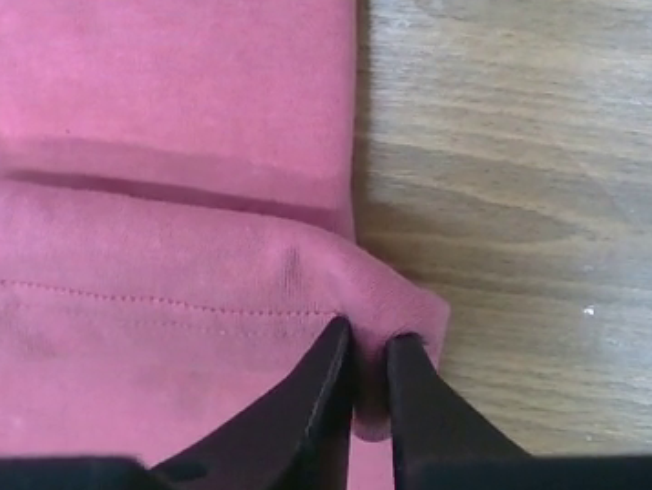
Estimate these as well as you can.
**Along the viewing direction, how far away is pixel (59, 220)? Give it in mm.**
Pixel (59, 220) sits 163 mm from the camera.

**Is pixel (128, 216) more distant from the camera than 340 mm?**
no

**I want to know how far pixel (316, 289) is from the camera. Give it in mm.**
The estimated depth of pixel (316, 289) from the camera is 153 mm.

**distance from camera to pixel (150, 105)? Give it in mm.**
Relative to the camera, pixel (150, 105) sits at a depth of 172 mm.

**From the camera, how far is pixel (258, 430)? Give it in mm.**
From where the picture was taken, pixel (258, 430) is about 91 mm away.

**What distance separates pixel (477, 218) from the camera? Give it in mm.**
The picture puts pixel (477, 218) at a depth of 169 mm.

